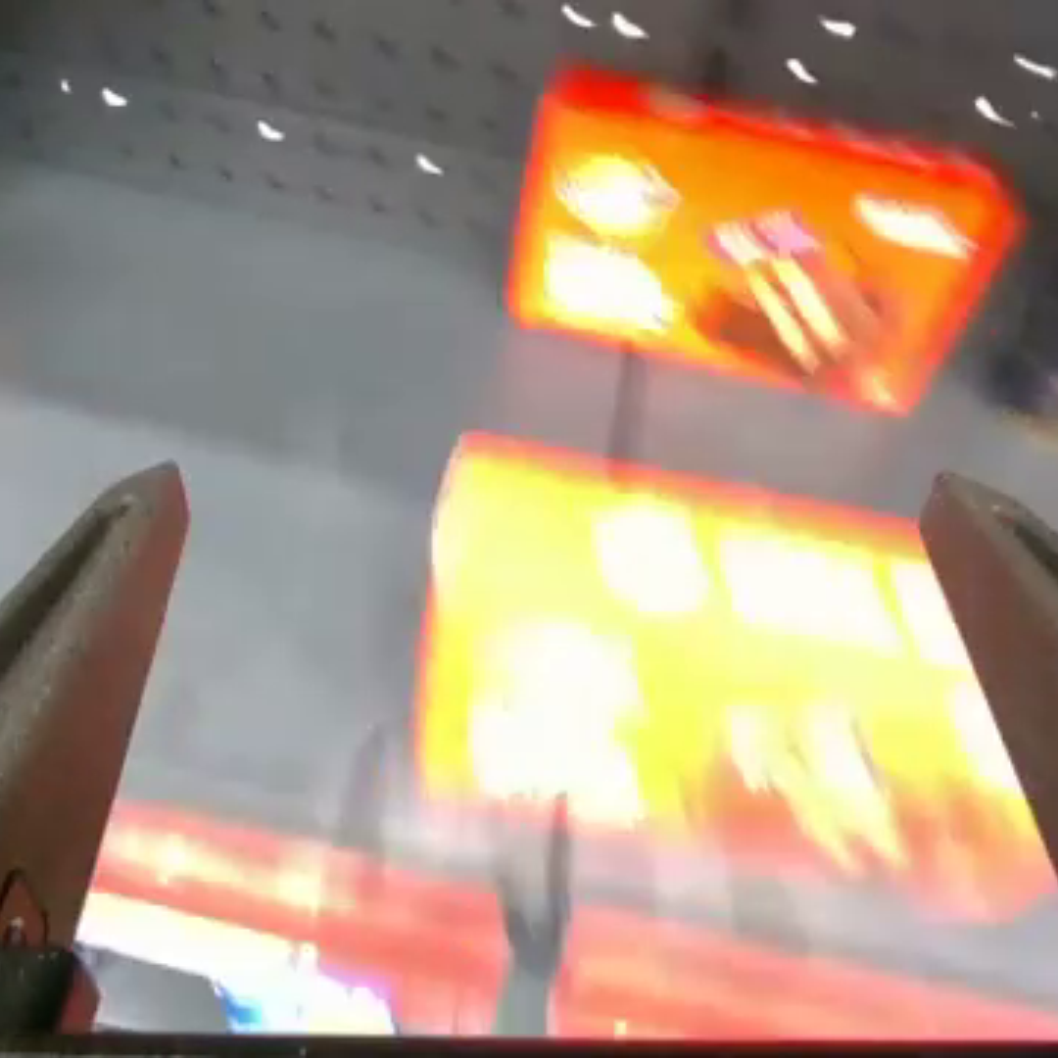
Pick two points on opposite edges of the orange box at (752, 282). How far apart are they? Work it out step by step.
Real size ≈ 10.9 cm
Edge pixels: (732, 370), (791, 121)
Size in the image = sqrt((791 - 732)^2 + (370 - 121)^2) = 256 px
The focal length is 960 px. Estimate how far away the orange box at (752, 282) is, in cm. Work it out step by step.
Depth = focal length * real size / size in the image = 960 * 10.9 / 256 = 40.9 cm
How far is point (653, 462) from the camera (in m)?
0.400
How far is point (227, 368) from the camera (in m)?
0.404
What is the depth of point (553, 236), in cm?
42.9
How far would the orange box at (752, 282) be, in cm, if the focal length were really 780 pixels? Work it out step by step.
Depth = focal length * real size / size in the image = 780 * 10.9 / 256 = 33.2 cm
